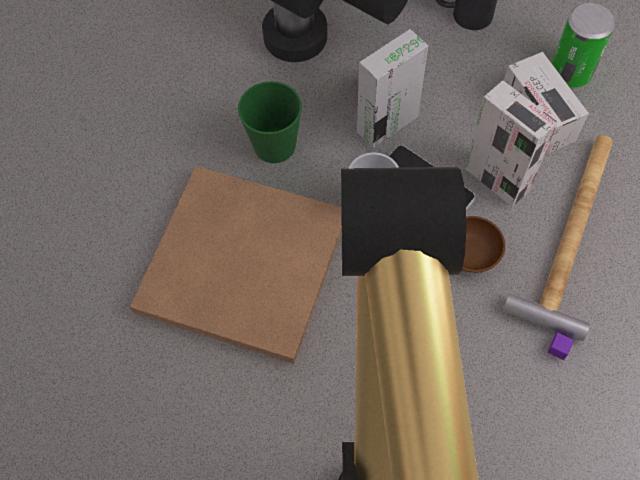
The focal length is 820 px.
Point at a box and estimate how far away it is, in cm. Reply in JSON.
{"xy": [549, 97], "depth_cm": 117.0}
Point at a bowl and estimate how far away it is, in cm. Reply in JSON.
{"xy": [482, 245], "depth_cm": 114.6}
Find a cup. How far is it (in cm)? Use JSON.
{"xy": [271, 115], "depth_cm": 121.7}
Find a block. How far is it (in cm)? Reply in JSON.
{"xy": [560, 346], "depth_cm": 105.9}
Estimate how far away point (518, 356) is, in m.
1.08
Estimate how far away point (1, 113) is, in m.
1.27
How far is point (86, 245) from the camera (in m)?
1.17
